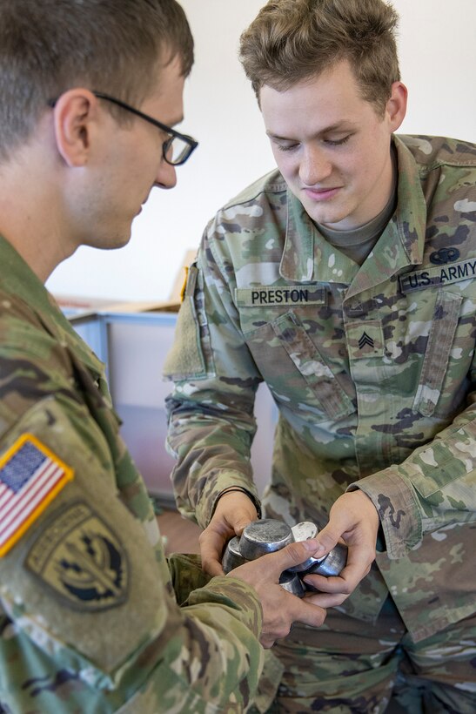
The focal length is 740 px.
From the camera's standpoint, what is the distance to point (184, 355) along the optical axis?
5.30 ft

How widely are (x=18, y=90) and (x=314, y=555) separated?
0.79 meters

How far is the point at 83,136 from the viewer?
2.73ft

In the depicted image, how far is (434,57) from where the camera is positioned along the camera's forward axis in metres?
3.75

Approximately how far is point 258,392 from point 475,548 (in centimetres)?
183

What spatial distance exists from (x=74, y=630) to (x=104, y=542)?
79 mm

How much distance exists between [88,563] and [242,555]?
55 centimetres

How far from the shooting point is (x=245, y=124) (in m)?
4.32

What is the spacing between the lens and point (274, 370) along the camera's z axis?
5.16 feet

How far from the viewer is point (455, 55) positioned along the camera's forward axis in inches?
146

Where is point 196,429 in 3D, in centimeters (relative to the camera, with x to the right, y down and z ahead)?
(-9, 15, 156)

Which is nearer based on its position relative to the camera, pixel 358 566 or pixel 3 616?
pixel 3 616

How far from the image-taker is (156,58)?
88cm

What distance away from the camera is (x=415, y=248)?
1.46 m

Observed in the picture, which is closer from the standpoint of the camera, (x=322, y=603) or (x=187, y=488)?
(x=322, y=603)

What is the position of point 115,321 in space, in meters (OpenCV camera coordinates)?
(-0.58, -0.17, 3.51)

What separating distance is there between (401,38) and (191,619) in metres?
3.63

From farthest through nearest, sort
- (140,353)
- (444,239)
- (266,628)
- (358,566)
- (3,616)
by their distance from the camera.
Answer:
(140,353), (444,239), (358,566), (266,628), (3,616)

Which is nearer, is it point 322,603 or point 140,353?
point 322,603

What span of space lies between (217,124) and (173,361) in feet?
10.2

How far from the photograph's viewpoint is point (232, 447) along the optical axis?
5.07 ft

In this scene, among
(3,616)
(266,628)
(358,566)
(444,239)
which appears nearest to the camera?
(3,616)

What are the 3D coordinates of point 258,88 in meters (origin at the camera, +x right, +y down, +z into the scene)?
(0.04, -0.50, 1.36)
